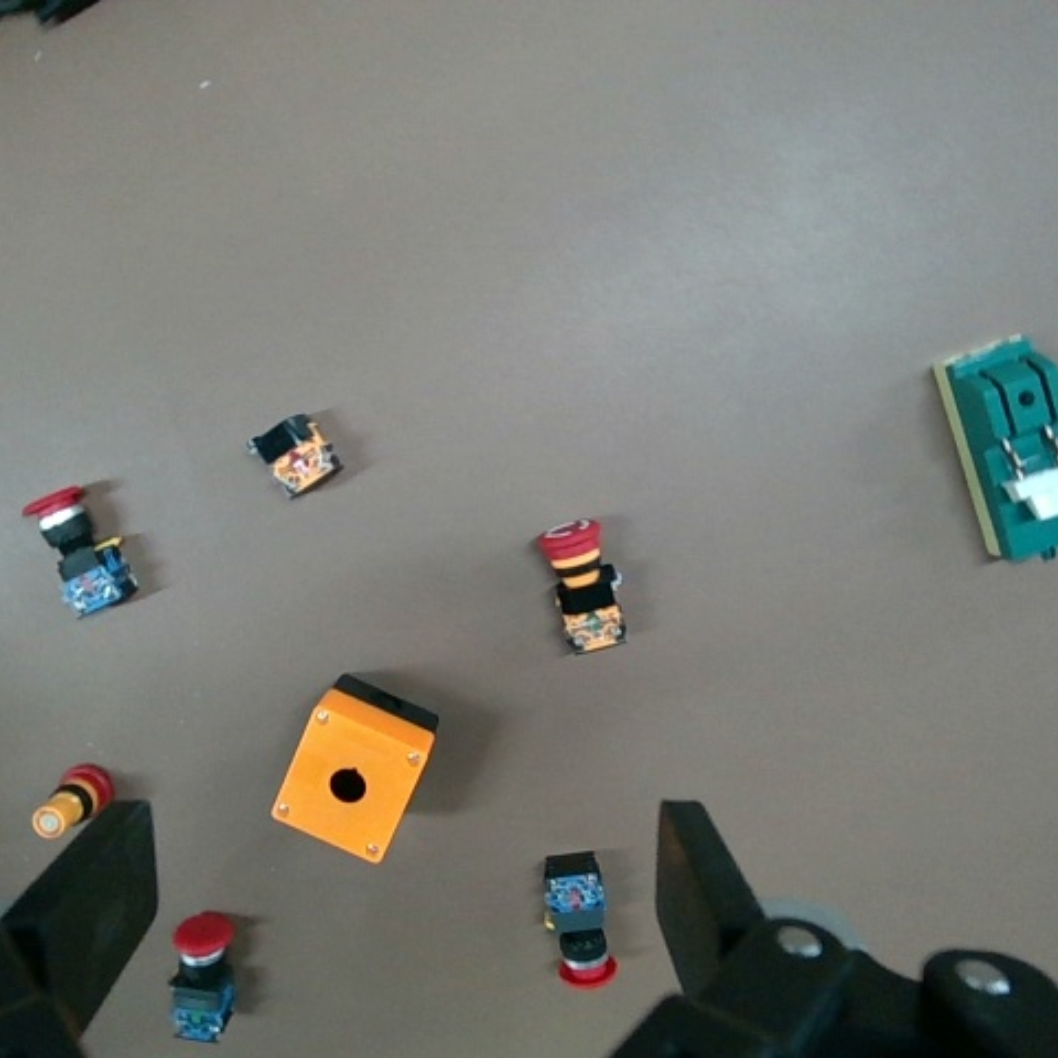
> Any idea how wide the cube at pixel <355, 765> is? Reply in plain English.
7.2 centimetres
> Could you estimate how far the cube at pixel <355, 765> is from the camera? Reply in plain English.
Its depth is about 49.7 centimetres.
